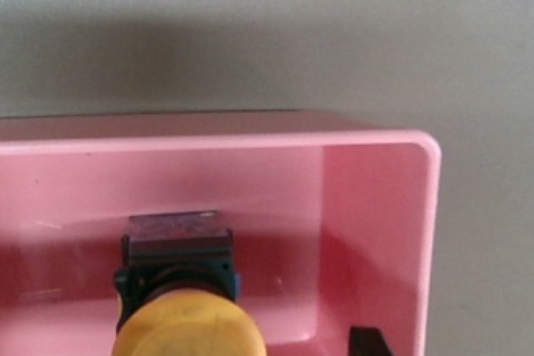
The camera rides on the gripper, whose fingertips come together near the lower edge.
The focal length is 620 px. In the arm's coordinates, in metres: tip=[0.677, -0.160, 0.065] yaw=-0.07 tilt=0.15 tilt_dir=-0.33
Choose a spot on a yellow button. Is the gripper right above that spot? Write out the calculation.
Yellow button: at (189, 353)
Spot straight below the gripper: (173, 342)
Error right in the image ≈ 0.002 m
Error up in the image ≈ 0.007 m
Image right, in the arm's axes = (cos(yaw), sin(yaw)) = (cos(-0.07), sin(-0.07)) = (0.998, -0.070)
Image up, in the arm's axes = (-sin(yaw), cos(yaw)) = (0.070, 0.998)
Move = error right × image right + error up × image up = 0.002 × (0.998, -0.070) + 0.007 × (0.070, 0.998) = (0.002, 0.007) m
Goal = tip + move = (0.677, -0.160) + (0.002, 0.007) = (0.679, -0.153) m
Length of the move = √(0.002² + 0.007²) = 0.007 m
Lined up (within 0.02 m)? 0.007 < 0.02, so yes
